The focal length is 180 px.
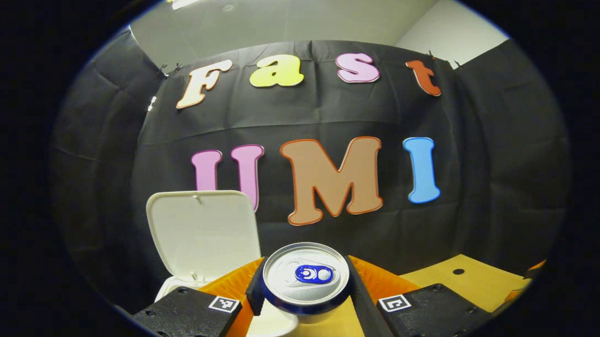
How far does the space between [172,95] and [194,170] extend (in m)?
0.539

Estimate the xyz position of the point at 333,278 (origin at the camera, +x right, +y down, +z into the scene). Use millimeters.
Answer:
(22, 85, 96)

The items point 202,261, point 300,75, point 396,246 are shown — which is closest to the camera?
point 202,261

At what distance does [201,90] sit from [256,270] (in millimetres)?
858

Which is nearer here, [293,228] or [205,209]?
[205,209]

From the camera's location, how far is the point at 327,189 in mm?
533

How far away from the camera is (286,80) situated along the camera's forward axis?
0.625 metres

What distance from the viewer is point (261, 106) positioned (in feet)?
1.982

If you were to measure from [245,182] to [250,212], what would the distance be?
0.312 meters

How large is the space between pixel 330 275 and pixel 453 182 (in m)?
0.713

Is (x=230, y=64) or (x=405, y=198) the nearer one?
(x=405, y=198)

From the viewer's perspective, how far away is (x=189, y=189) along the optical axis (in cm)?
57.8

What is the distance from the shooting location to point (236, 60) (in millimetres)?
682

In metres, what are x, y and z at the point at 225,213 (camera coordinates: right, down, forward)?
(-0.119, 0.080, 0.252)

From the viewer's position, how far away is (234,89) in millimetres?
634

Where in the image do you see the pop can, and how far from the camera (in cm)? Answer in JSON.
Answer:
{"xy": [306, 277], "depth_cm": 9.7}

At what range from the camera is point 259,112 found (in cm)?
59.7

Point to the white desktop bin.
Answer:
[273,328]

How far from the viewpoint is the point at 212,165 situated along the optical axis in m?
0.575
